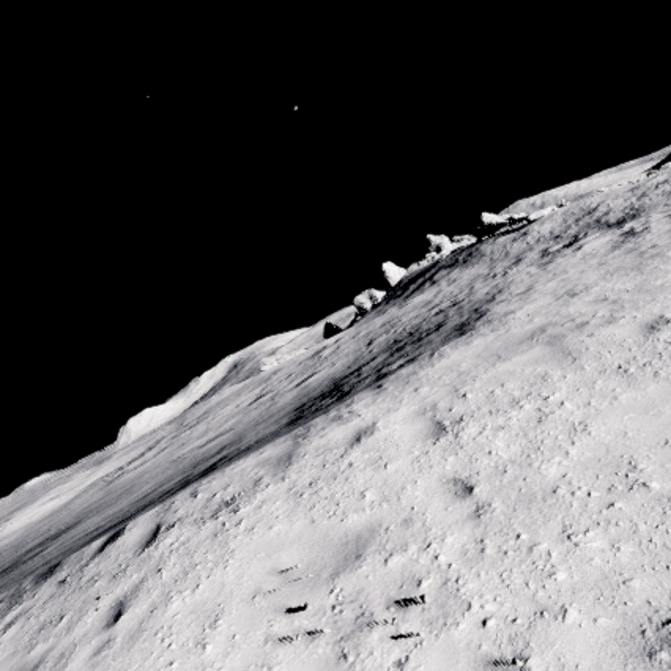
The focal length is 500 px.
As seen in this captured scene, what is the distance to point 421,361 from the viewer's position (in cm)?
1017

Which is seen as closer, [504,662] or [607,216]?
[504,662]

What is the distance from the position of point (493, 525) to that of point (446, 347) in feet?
20.1

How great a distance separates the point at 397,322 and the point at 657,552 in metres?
18.5

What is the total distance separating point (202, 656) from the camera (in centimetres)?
415

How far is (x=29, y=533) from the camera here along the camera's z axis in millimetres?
16188

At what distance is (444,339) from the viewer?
1206 centimetres

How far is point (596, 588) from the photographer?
367cm

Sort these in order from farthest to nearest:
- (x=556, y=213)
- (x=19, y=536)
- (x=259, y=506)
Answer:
(x=556, y=213), (x=19, y=536), (x=259, y=506)

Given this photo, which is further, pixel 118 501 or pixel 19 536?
pixel 19 536

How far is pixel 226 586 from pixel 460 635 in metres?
2.50

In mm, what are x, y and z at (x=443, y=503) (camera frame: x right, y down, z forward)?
(1095, 1774, 5228)

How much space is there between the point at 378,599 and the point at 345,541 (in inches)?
36.3

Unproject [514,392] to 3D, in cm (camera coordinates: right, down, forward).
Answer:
(230, 82, 695)

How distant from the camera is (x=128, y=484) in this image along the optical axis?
1601 centimetres

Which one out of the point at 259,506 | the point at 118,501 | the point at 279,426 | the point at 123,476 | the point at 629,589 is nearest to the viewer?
the point at 629,589

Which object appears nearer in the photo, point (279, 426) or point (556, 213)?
point (279, 426)

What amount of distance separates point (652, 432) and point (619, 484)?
83 cm

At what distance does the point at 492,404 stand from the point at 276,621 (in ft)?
13.1

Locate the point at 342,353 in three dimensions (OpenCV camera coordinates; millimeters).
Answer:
(184, 931, 21706)

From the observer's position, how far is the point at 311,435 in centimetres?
791

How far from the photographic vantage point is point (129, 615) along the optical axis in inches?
197

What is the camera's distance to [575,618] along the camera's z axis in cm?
349
